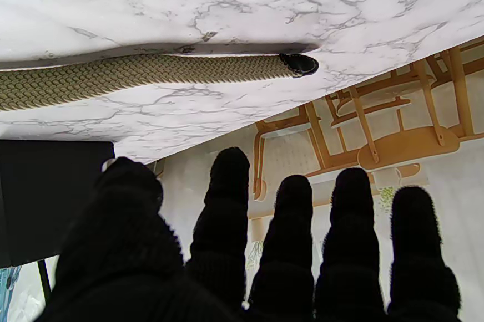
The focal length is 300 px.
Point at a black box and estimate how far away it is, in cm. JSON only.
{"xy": [26, 180], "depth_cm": 36.2}
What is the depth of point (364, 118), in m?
0.605
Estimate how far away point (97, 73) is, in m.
0.224
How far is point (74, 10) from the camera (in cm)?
17.0
